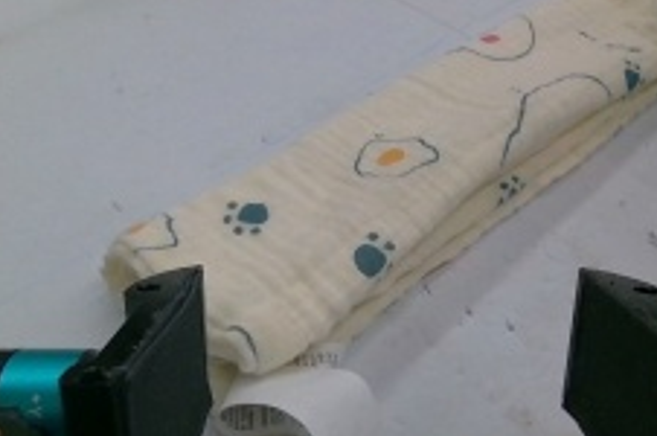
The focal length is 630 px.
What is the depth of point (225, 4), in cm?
32.5
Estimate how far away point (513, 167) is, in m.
0.232
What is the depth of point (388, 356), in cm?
19.9
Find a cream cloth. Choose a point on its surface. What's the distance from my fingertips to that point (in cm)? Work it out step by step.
Where the fingertips would meet: at (382, 323), depth: about 11.4 cm
Cream cloth: at (329, 228), depth: about 19.5 cm
Forward = object depth - fingertip depth = 19.5 - 11.4 = 8.1 cm
Right of the fingertips: about -0.9 cm
Down from the fingertips: about -2.4 cm
Straight-line distance = sqrt(forward^2 + right^2 + down^2) = sqrt(8.1^2 + (-0.9)^2 + (-2.4)^2) = 8.5 cm
